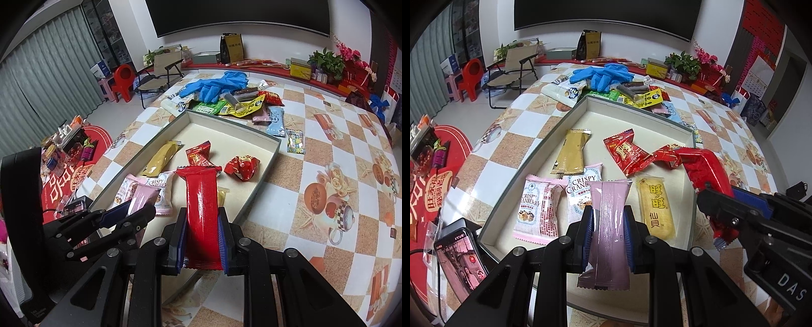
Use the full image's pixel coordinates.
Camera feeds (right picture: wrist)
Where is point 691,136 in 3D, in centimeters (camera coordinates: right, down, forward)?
(14.6, -6.2, 23.3)

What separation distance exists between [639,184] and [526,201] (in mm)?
132

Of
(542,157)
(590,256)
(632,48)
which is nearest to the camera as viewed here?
(590,256)

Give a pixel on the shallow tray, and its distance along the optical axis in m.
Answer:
[533, 163], 0.179 m

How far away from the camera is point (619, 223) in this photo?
10.5 cm

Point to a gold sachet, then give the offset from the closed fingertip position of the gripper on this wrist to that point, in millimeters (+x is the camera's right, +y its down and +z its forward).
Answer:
(570,152), offset (-47, -60, 65)

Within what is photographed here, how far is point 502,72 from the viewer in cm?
109.2

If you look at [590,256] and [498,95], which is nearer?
[590,256]

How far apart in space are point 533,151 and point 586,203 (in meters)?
0.093

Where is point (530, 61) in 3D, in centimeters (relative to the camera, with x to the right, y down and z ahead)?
(-65.5, -94.3, 95.3)

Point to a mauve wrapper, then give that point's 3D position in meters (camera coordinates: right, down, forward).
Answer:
(608, 226), at (0.001, 0.039, 0.105)

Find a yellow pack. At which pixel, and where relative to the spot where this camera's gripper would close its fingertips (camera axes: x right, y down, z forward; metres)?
(655,208), offset (0.055, 0.007, 0.037)

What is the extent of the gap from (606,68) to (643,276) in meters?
0.409

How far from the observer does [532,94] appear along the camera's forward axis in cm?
30.0

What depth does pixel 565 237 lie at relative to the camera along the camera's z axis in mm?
80

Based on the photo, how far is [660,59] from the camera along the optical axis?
1.143 meters

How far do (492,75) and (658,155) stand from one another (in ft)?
6.118

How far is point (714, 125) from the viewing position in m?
0.328

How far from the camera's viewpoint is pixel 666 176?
0.701 feet

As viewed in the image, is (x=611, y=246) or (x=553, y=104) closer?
(x=611, y=246)

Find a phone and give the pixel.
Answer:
(460, 257)

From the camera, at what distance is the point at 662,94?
0.338 metres
